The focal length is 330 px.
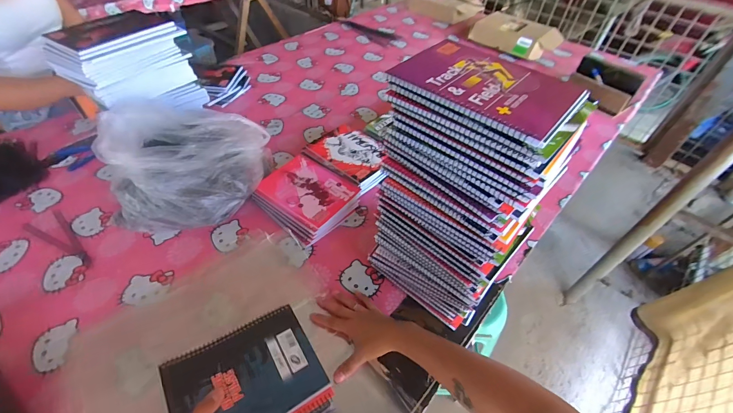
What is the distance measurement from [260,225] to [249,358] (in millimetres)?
307

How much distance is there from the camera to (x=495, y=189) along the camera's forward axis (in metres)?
0.38

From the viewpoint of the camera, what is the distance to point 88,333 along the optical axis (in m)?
0.57

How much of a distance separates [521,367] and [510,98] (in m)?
1.48

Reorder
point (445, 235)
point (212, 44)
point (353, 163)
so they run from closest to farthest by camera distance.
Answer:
point (445, 235) < point (353, 163) < point (212, 44)

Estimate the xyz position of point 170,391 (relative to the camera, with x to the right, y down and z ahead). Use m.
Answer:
(-0.265, 0.250, 0.444)

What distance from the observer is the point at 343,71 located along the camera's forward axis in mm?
1245

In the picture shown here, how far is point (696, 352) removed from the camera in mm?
1187

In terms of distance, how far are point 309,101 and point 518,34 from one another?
36.40 inches

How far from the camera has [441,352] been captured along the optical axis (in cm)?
46.5

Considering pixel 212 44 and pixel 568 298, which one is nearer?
pixel 568 298

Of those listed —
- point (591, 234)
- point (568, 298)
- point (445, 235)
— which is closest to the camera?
point (445, 235)

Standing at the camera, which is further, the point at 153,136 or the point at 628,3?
the point at 628,3

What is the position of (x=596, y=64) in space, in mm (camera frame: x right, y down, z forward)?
(753, -464, 1075)

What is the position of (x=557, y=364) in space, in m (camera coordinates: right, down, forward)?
(0.871, 0.724, 1.500)

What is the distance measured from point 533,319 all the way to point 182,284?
5.073 feet

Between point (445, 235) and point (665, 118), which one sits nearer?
point (445, 235)

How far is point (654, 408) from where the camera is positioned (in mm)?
1170

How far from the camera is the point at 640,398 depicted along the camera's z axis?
1.27 meters

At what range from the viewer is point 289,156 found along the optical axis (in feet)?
2.95

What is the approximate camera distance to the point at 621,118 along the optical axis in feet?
3.54

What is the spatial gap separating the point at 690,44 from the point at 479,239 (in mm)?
1736

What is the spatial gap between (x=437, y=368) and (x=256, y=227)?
47.0 cm
